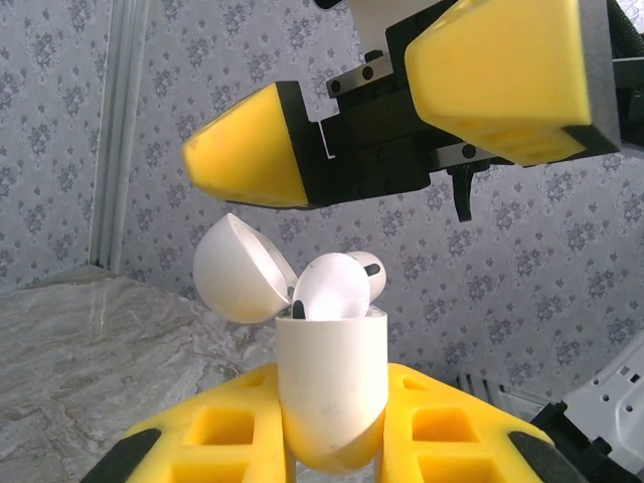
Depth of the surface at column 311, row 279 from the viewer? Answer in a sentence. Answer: In camera coordinates, the surface at column 311, row 279 has a depth of 0.074 m.
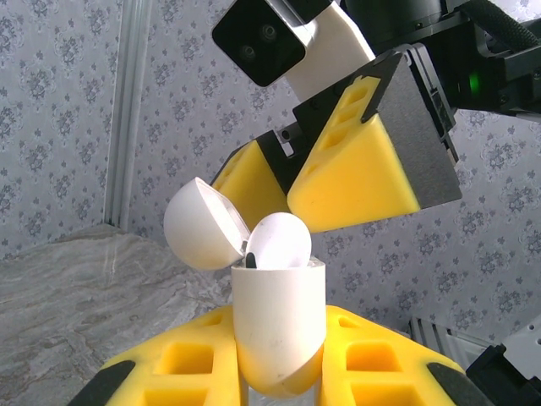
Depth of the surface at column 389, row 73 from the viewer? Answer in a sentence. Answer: In camera coordinates, the surface at column 389, row 73 has a depth of 0.116 m.
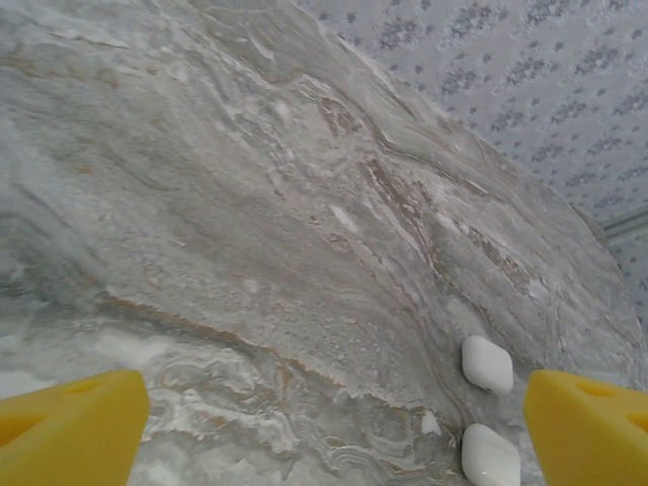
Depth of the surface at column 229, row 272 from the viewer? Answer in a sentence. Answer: In camera coordinates, the surface at column 229, row 272 has a depth of 0.259 m.
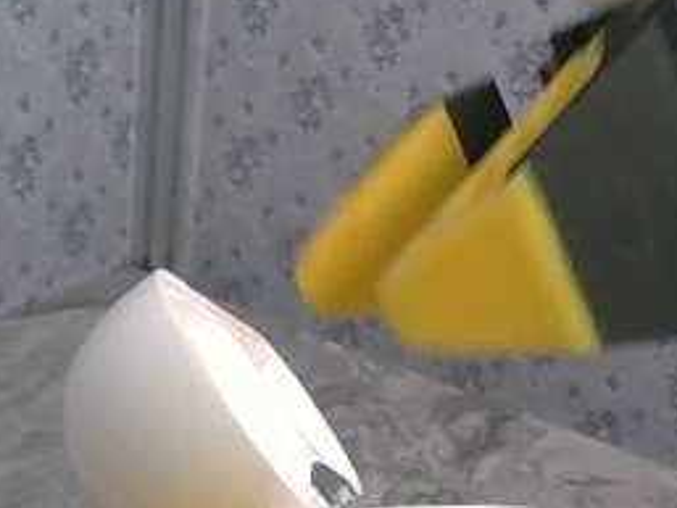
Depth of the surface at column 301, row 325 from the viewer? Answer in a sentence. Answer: In camera coordinates, the surface at column 301, row 325 has a depth of 0.902 m.
